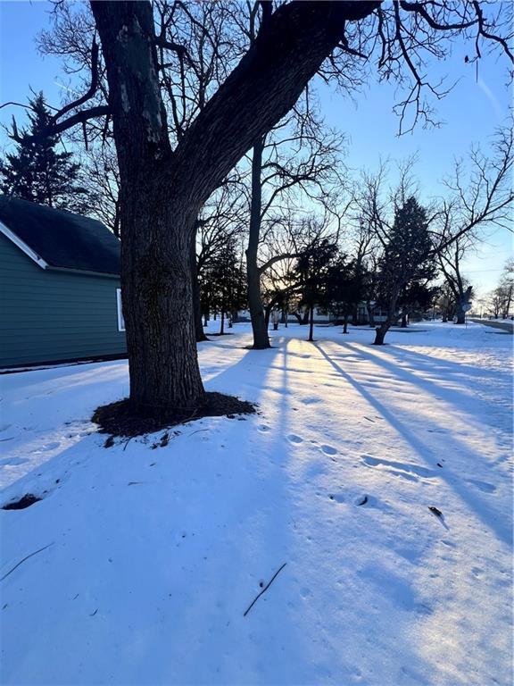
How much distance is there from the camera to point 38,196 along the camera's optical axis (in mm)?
21797

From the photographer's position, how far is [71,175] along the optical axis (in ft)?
74.7

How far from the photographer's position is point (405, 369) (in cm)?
766

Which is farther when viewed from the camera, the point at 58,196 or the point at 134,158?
the point at 58,196

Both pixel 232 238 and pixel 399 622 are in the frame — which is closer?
pixel 399 622

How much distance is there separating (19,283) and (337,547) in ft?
32.2

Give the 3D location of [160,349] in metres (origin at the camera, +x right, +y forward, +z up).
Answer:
(-1.08, 3.39, -0.07)

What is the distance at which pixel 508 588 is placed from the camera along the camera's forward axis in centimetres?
158

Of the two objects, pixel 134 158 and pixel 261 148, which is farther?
pixel 261 148

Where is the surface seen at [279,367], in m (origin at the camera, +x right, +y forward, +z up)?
(0.56, 7.48, -0.60)

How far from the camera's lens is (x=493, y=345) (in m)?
13.6

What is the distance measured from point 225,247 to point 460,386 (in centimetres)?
1692

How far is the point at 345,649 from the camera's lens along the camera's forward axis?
1.26 meters

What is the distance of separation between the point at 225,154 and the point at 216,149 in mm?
112

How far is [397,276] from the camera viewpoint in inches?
595

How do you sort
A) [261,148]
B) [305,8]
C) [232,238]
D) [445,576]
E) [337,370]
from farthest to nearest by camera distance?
1. [232,238]
2. [261,148]
3. [337,370]
4. [305,8]
5. [445,576]

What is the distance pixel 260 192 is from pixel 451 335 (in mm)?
15793

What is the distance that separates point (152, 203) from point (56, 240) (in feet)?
28.3

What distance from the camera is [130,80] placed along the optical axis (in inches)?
128

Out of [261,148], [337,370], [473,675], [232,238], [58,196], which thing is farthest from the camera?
[58,196]

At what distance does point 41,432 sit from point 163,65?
5.06 metres

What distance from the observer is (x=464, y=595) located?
1527mm

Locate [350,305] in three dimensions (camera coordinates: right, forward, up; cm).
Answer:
(734, 2392, 292)
